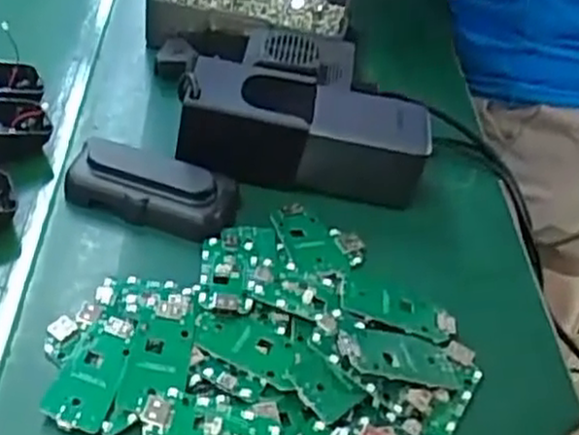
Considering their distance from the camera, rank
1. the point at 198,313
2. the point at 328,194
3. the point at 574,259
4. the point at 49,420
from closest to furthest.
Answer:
the point at 49,420 < the point at 198,313 < the point at 328,194 < the point at 574,259

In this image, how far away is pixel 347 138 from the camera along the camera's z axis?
0.471 meters

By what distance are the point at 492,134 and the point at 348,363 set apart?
1.458 feet

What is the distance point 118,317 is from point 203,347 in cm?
4.9

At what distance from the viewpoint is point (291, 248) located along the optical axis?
452mm

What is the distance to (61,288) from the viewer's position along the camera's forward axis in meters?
0.405

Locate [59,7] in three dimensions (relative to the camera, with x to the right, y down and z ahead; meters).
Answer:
(-0.316, -0.291, 0.971)

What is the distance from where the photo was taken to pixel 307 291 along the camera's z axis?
0.417 metres

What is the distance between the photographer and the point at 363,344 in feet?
1.289

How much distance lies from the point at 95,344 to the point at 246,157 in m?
0.169

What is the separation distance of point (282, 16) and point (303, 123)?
0.172 metres

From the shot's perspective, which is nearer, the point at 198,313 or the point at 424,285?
the point at 198,313

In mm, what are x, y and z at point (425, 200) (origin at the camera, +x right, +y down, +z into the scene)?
(86, -11, 507)

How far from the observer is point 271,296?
16.09 inches

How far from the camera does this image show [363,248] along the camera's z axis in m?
0.464

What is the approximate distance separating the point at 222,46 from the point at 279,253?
8.05 inches

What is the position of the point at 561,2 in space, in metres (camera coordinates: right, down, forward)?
(0.238, -0.193, 0.709)

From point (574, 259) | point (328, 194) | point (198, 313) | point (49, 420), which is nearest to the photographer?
point (49, 420)

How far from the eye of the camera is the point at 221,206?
456 millimetres

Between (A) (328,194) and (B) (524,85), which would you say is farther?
(B) (524,85)

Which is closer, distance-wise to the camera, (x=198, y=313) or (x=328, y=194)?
(x=198, y=313)

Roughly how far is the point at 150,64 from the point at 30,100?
0.106 meters

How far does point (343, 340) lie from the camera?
38.9 centimetres
